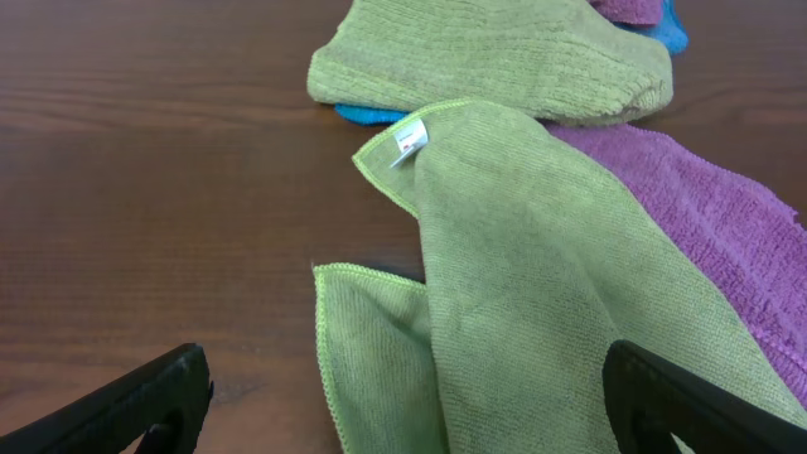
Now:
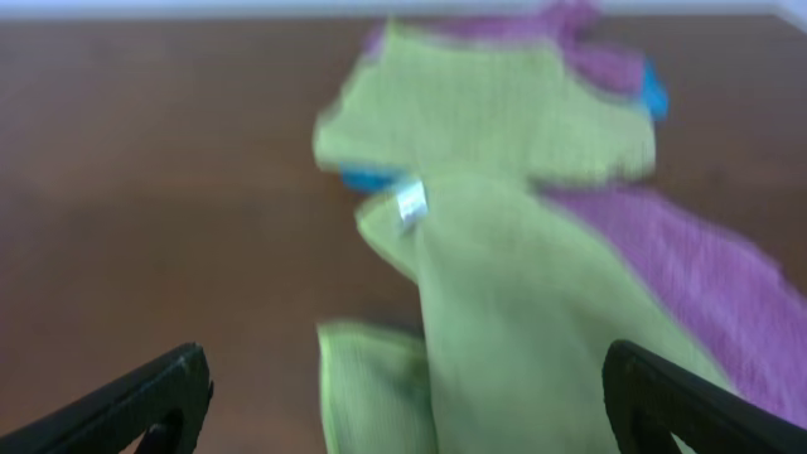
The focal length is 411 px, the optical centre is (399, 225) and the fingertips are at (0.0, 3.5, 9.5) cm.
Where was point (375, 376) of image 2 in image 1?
[374, 320]
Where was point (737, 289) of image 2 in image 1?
[752, 227]
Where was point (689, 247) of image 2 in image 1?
[703, 185]
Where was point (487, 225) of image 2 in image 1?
[491, 160]
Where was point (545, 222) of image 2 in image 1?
[553, 156]
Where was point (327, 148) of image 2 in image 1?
[321, 86]
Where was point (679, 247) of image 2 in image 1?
[693, 184]
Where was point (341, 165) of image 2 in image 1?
[337, 106]
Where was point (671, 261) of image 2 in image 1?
[684, 198]
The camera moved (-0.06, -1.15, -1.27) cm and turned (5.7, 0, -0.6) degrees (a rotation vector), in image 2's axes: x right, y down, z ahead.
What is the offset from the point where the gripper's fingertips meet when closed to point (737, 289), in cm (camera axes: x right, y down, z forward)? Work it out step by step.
Same point in image 1: (752, 227)
Lens distortion: small
With the camera's turn undone = (752, 227) rotated by (-5.7, 0, 0.6) degrees = (754, 272)
Parallax in x = 754 - 737 = 17 px
Pixels from centre = 754 - 399 = 355 px
Depth = (focal length × move right - pixels from centre × move ahead) / parallax = (411 × (-0.06) - 355 × (-1.27)) / 17 = (-24.66 - (-450.85)) / 17 = 426.19 / 17 = 25.1 cm
Right of the camera ≈ 20.9 cm
Down from the camera ≈ 4.0 cm
From the fingertips = (right, down, depth) - fingertips = (20.9, 4.0, 25.1) - (0.0, 3.5, 9.5) = (20.9, 0.5, 15.6) cm
Between the fingers? no
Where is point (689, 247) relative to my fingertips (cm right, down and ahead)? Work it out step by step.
Same point in image 1: (703, 185)
Lens distortion: small, but the parallax is too slight for a reliable depth
Depth by eye ≈ 25.3 cm
Right of the camera ≈ 18.0 cm
Down from the camera ≈ 1.4 cm
From the fingertips = (right, down, depth) - fingertips = (18.0, 1.4, 25.3) - (0.0, 3.5, 9.5) = (18.0, -2.1, 15.8) cm
Between the fingers? no
